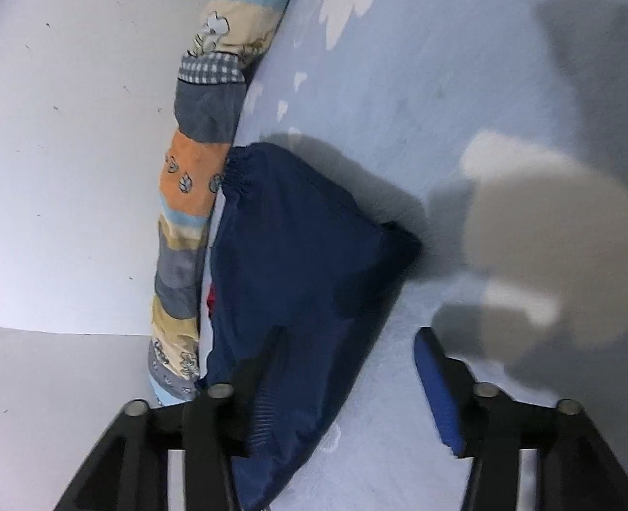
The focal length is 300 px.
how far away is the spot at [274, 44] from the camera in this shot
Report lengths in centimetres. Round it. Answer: 38 centimetres.
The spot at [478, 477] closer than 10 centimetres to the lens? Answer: Yes.
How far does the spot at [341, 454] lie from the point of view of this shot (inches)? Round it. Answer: Roughly 7 inches.
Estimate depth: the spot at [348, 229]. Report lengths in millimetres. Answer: I'd say 157 millimetres.
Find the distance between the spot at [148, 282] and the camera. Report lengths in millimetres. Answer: It's roughly 1198 millimetres from the lens.
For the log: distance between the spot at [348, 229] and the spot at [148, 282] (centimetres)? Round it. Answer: They're about 129 centimetres apart.
